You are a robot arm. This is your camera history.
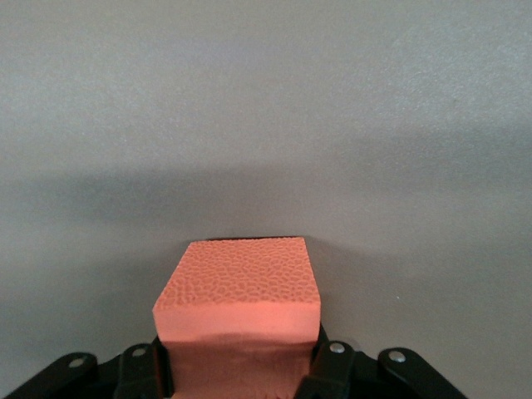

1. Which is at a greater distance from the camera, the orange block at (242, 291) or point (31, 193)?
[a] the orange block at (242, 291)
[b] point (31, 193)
b
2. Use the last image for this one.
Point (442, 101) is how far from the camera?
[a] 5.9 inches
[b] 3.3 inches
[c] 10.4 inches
a
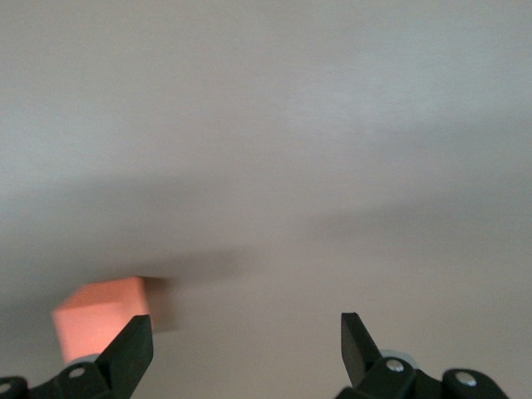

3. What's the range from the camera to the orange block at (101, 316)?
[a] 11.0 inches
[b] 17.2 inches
a
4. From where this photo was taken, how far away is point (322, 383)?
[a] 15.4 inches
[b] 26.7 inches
a
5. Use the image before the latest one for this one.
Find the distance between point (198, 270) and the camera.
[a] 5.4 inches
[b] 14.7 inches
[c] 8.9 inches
a
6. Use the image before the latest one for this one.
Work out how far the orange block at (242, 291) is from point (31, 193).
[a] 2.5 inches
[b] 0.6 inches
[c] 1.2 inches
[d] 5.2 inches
d
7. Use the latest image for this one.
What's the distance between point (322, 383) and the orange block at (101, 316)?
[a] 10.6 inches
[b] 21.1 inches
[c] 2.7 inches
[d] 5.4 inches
a
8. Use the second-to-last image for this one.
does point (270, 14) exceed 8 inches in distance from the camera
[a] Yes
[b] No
b
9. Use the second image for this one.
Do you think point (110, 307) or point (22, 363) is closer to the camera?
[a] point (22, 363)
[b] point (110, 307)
b
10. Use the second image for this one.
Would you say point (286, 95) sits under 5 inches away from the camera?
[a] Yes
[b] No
b
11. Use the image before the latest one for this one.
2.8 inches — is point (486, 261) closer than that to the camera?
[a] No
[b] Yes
a
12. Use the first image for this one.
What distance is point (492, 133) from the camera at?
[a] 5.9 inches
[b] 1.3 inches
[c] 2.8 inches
a
